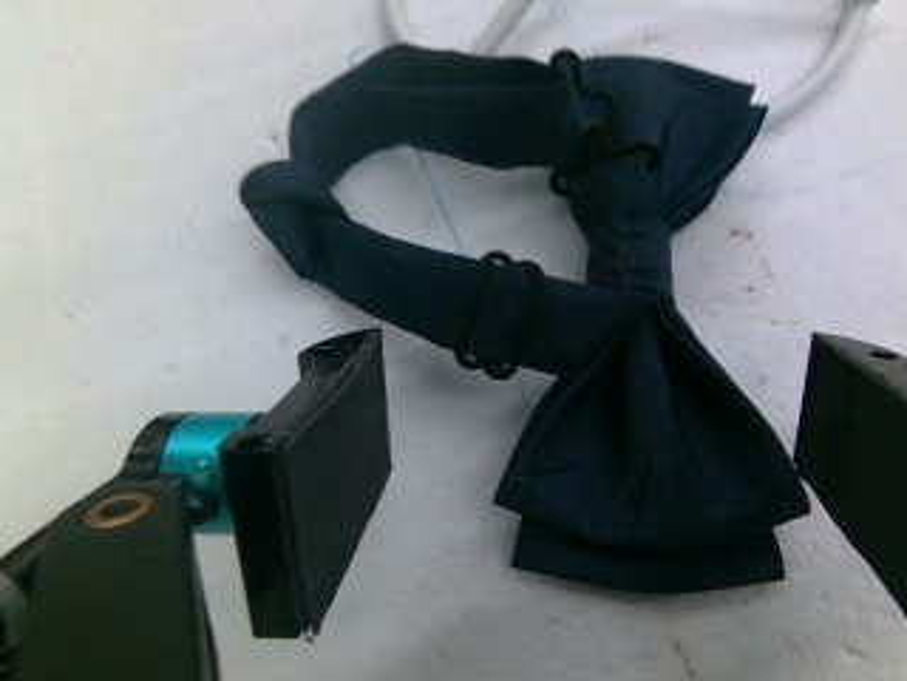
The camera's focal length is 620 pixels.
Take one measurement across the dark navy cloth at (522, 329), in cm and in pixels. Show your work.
True size ≈ 10.3 cm
Opposite edges: (492, 58), (549, 572)
Size in pixels = √((549 − 492)² + (572 − 58)²) = 517 px
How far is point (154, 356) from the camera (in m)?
0.136
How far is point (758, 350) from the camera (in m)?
0.130
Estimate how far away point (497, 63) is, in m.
0.129
